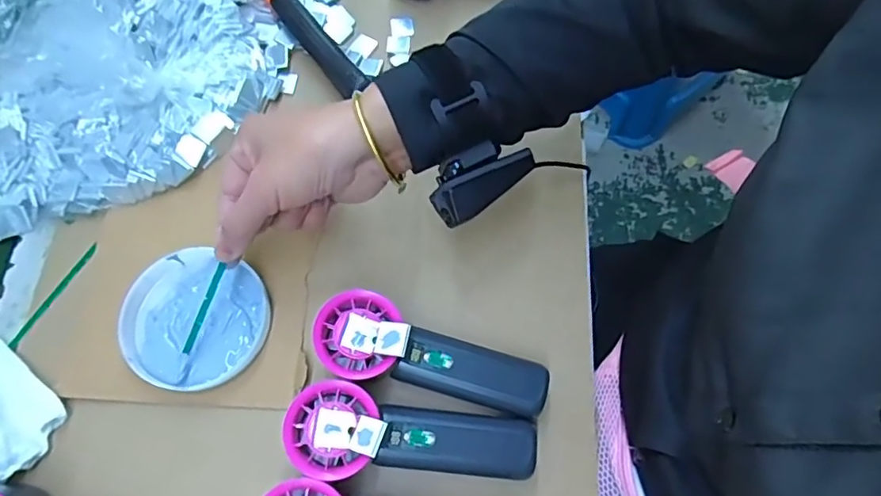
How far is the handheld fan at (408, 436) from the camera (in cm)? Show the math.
Edge pixels: (281, 430), (535, 430)
True span ~ 16.0 cm
Span in the image = 535 - 281 = 254 px
Focal length ~ 550 px
Depth = focal length * true span / span in the image = 550 * 16.0 / 254 = 34.6 cm
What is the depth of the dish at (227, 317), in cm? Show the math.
Edge pixels: (118, 318), (271, 318)
True span ~ 11.0 cm
Span in the image = 271 - 118 = 153 px
Depth = focal length * true span / span in the image = 550 * 11.0 / 153 = 39.5 cm
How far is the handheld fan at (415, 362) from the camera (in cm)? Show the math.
Edge pixels: (313, 320), (546, 398)
True span ~ 16.4 cm
Span in the image = sqrt((546 - 313)**2 + (398 - 320)**2) = 246 px
Depth = focal length * true span / span in the image = 550 * 16.4 / 246 = 36.7 cm
